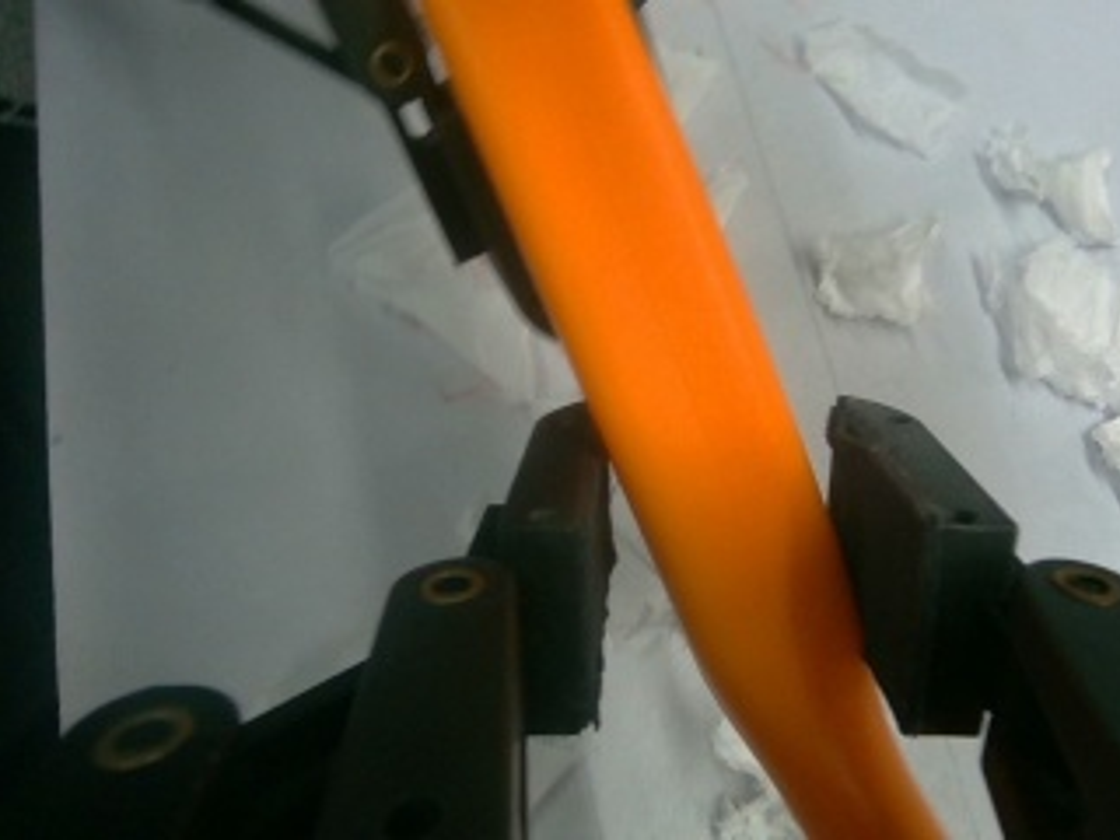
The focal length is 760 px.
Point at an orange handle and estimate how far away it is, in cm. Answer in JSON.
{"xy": [575, 131], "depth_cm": 8.1}
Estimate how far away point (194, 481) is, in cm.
18.4
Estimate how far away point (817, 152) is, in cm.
24.3
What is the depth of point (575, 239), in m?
0.082
